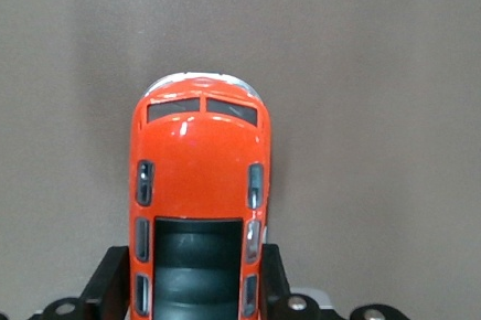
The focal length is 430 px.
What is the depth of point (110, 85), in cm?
17.2
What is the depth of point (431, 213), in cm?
18.4
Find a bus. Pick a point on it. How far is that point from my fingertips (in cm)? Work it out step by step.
Where the fingertips would meet: at (193, 267), depth ≈ 16.4 cm
Bus: at (201, 124), depth ≈ 12.3 cm
Ahead = object depth − fingertip depth = 12.3 − 16.4 = -4.1 cm
Right of the fingertips ≈ 0.5 cm
Down from the fingertips ≈ -5.7 cm
Straight-line distance = √(ahead² + right² + down²) = √((-4.1)² + 0.5² + (-5.7)²) = 7.0 cm
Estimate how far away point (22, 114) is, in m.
0.172
